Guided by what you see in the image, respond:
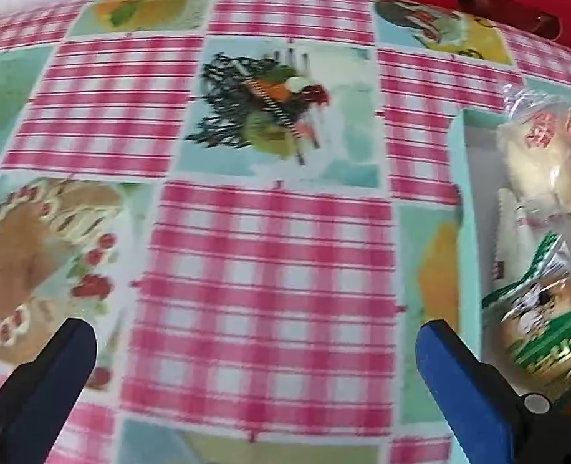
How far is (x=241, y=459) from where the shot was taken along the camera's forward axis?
5.66 inches

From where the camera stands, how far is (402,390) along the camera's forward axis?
0.525ft

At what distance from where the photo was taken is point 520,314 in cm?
14.4

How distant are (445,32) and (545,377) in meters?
0.253

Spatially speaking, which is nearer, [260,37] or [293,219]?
[293,219]

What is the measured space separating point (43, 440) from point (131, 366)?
0.310ft

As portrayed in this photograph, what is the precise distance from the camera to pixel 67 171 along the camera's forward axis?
200mm

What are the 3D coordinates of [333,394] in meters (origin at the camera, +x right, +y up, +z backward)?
(0.022, -0.072, -0.159)

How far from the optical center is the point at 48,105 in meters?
0.222

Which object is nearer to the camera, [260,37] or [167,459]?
[167,459]

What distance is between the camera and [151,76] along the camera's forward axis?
232mm

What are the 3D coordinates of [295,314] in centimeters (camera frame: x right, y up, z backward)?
(0.5, -3.8, -17.4)

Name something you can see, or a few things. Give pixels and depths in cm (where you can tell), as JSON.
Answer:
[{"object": "shallow mint-green cardboard tray", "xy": [466, 222], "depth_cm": 17.5}, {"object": "clear-wrapped pale round bun", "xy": [544, 166]}, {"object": "green-and-white packet", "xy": [560, 334], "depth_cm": 13.2}]

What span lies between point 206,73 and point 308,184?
4.16 inches

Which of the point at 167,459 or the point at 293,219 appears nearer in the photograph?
the point at 167,459

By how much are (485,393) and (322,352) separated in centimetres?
9.9

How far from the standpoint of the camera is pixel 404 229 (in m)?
0.196

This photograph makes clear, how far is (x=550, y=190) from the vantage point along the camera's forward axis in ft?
0.476
